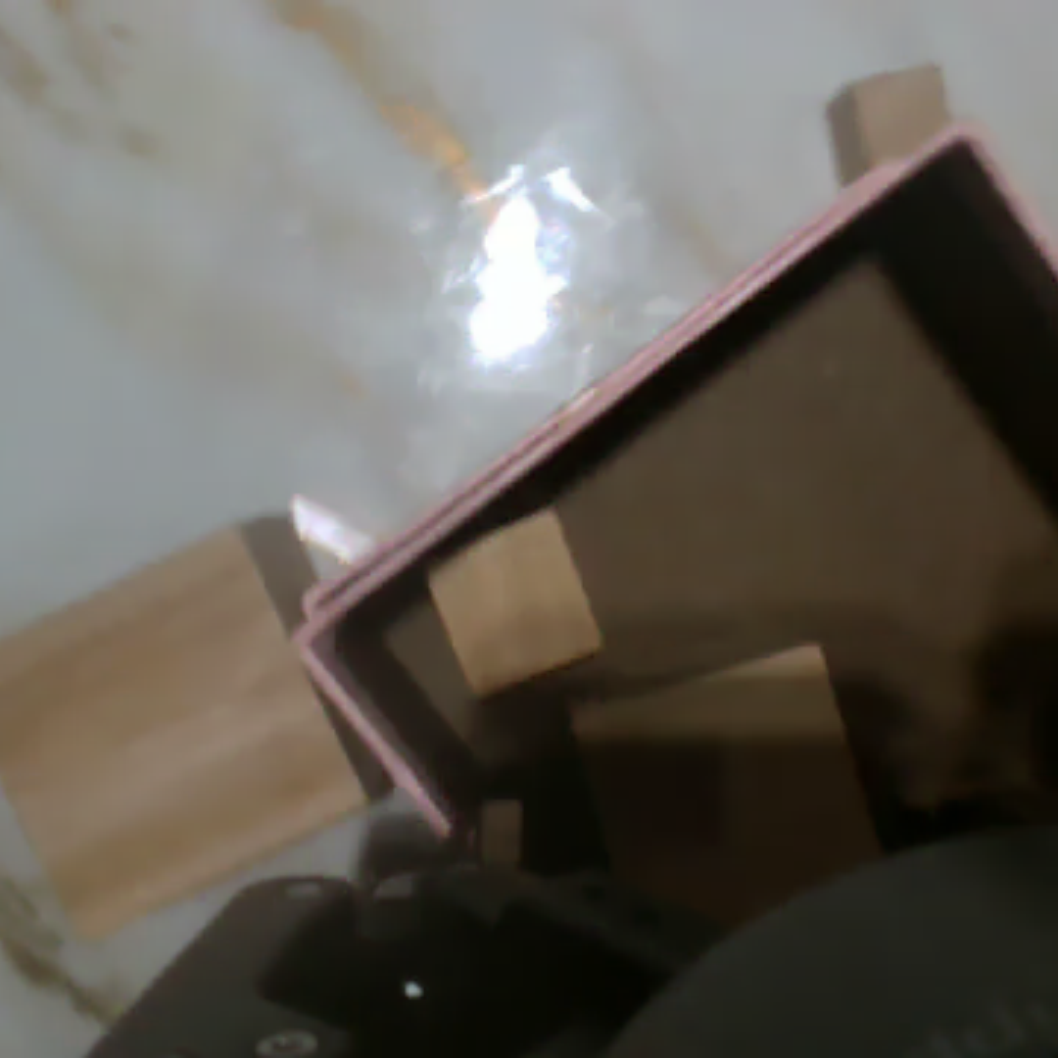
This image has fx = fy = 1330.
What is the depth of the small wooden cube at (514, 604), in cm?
27.1
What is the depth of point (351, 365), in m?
0.303
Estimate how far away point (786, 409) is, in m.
0.298
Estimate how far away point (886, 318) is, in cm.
29.6
